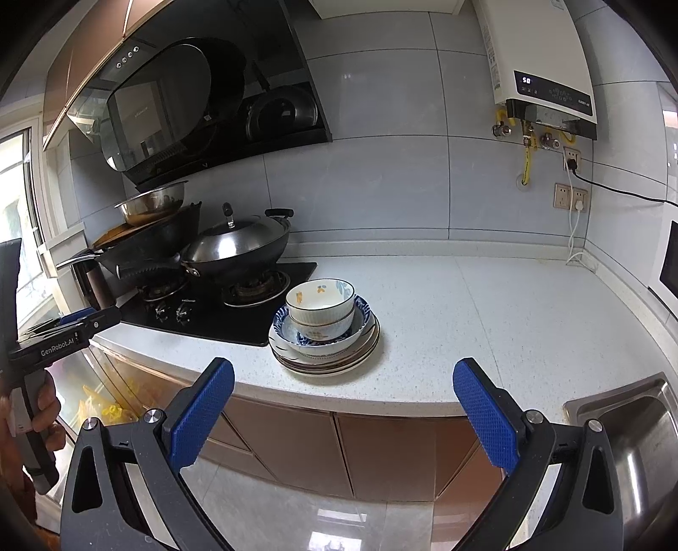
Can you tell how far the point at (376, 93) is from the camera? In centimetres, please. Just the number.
58.2
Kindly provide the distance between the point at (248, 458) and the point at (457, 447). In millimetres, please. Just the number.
641
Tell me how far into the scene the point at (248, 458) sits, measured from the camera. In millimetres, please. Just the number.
665
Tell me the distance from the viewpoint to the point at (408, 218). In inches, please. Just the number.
29.5
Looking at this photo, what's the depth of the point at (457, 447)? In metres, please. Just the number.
0.391
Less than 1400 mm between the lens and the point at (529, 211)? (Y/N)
Y
